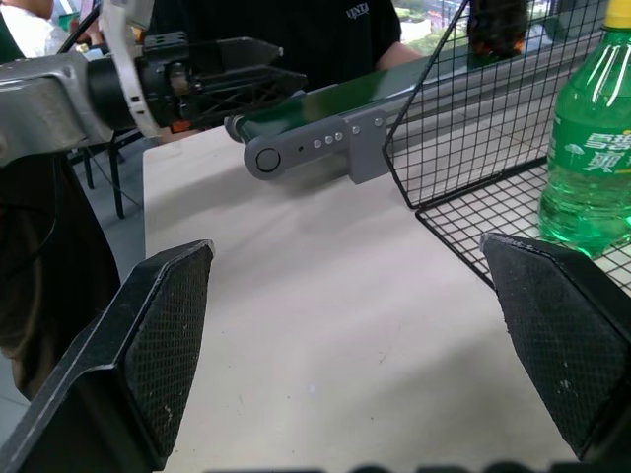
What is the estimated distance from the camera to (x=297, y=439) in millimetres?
210

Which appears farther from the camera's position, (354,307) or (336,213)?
(336,213)

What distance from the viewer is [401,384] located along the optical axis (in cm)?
22.1

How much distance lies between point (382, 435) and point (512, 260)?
0.491 feet

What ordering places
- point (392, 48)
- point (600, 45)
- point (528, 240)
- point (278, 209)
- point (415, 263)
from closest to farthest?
point (528, 240)
point (600, 45)
point (415, 263)
point (278, 209)
point (392, 48)

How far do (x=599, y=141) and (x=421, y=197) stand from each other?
15.7cm

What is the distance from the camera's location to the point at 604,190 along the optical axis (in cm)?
22.9

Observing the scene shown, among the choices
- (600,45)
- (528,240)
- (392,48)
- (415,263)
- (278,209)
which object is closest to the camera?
(528,240)

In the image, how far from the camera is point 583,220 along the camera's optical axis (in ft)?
0.816

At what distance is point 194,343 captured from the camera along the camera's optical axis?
8.4 centimetres

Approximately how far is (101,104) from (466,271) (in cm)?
28.1

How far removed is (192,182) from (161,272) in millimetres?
438

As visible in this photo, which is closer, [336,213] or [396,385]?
[396,385]

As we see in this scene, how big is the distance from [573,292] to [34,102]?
29.3 centimetres

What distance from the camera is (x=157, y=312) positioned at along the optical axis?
0.222ft

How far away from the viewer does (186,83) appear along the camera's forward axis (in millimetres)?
255

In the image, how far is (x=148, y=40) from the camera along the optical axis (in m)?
0.254

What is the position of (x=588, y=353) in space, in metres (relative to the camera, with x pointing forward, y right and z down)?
(0.064, 0.047, 0.020)

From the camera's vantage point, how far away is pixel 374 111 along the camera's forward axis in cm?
34.9

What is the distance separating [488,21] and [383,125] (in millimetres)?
151

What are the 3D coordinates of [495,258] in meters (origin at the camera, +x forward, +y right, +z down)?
(0.097, 0.047, 0.006)

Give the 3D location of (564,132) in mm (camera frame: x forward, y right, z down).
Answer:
(230, 152, -62)
